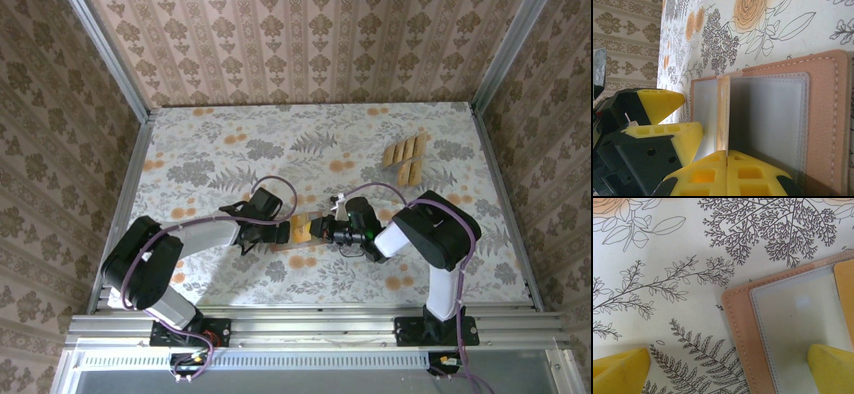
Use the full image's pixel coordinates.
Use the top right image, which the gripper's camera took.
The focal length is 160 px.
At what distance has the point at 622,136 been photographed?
0.114 metres

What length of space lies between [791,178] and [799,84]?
0.142 ft

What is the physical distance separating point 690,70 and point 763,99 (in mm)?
155

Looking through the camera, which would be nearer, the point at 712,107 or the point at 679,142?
the point at 679,142

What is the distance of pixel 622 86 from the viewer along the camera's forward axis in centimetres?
57.5

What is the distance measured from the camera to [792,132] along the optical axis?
0.074m

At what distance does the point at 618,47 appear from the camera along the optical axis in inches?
21.65

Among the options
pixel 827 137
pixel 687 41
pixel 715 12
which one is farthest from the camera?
pixel 687 41

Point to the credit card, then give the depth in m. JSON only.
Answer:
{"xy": [723, 110], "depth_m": 0.113}

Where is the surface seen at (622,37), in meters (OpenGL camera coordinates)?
(-0.356, 0.211, -0.551)

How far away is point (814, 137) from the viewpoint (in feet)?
0.213

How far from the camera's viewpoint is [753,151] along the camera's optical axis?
9.8 centimetres

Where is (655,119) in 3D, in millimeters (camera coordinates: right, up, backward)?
(-100, -31, -230)

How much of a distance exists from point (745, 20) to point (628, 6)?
1.997 ft

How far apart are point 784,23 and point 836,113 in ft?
0.170

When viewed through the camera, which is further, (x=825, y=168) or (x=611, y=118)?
(x=611, y=118)

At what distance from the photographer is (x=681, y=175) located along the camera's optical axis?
0.064 metres

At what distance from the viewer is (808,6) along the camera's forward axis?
72mm
